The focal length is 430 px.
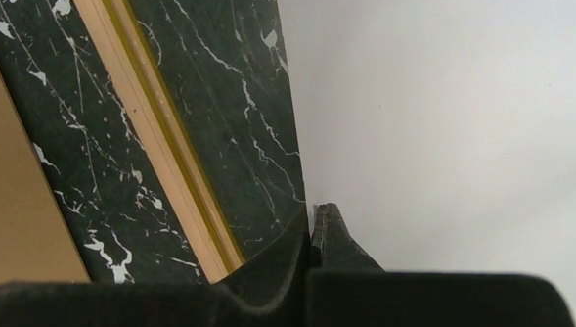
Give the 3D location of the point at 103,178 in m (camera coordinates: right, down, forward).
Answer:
(-0.120, 0.010, 0.293)

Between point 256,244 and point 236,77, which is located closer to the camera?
point 236,77

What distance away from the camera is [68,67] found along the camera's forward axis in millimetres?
275

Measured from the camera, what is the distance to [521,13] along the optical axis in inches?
8.87

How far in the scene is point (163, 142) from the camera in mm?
259

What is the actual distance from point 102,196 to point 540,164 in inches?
11.15

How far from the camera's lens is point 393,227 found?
26.7 centimetres

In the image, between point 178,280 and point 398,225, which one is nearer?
point 398,225

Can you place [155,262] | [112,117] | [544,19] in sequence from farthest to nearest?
[155,262]
[112,117]
[544,19]

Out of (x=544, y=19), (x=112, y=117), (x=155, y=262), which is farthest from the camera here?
(x=155, y=262)

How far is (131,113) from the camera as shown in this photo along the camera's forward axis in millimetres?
256

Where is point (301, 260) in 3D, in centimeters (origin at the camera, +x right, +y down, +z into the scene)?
(0.3, 2.1, 9.1)

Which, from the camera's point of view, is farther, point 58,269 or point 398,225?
point 58,269

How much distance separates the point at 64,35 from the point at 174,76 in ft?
0.230

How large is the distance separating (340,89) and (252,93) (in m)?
0.053

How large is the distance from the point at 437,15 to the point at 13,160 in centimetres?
28.2

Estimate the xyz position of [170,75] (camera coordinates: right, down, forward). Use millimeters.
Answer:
(-70, -53, 266)

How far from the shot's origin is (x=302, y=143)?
0.263 metres

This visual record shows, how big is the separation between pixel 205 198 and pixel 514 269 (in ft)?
0.676

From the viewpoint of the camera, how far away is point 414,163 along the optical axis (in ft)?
0.842

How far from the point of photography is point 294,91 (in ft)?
0.840

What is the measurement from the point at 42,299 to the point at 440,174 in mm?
249

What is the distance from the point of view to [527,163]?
0.246 meters
